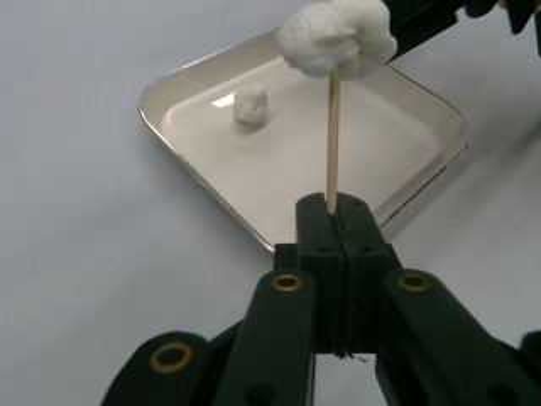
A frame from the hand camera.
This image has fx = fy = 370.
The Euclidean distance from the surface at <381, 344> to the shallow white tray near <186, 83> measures twenty centimetres.
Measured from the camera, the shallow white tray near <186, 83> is twenty-three centimetres away.
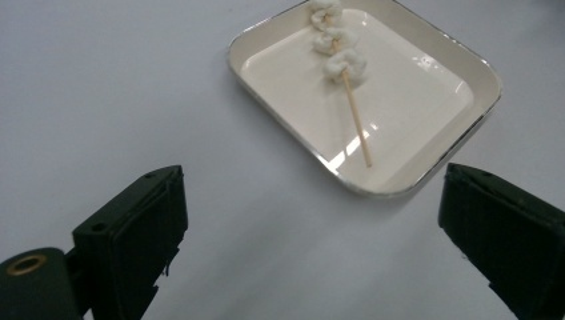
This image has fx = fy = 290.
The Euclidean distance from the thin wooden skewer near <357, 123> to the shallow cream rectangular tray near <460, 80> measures ten centimetres.
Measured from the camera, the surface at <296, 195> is seventeen centimetres away.
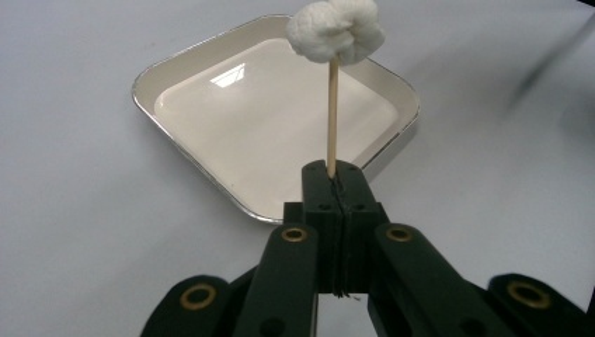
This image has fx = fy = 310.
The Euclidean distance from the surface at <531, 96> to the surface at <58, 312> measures thirty-five centimetres.
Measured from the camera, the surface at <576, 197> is twenty centimetres away.
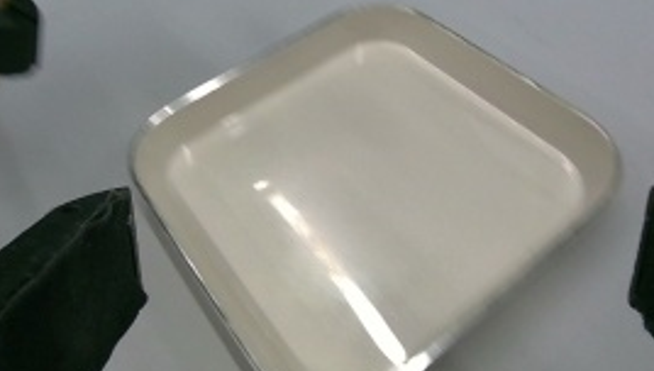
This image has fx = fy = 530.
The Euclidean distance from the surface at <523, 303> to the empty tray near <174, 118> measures sixteen centimetres.
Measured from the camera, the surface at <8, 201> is twenty-four centimetres away.
